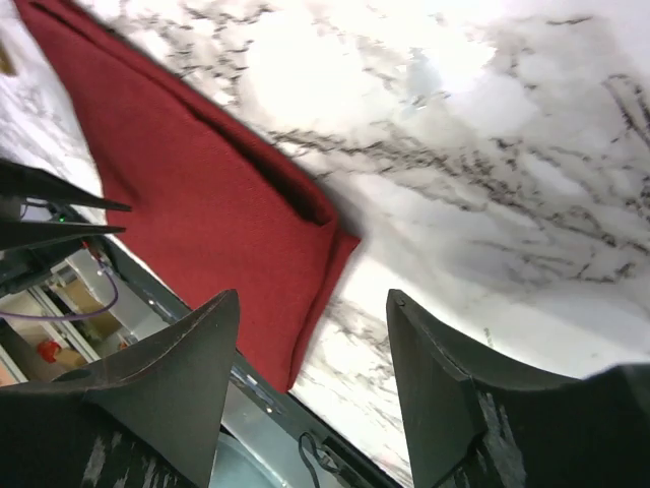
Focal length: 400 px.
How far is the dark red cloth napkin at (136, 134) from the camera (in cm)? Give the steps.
Physical size ~ 25.3 cm
Endpoints: (32, 34), (321, 311)
Size in pixels = sqrt((321 - 32)**2 + (311 - 34)**2) = 400 px
Depth = focal length * physical size / size in pixels = 400 * 25.3 / 400 = 25.3 cm
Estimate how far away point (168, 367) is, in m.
0.083
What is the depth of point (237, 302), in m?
0.146
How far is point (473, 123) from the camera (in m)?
0.113
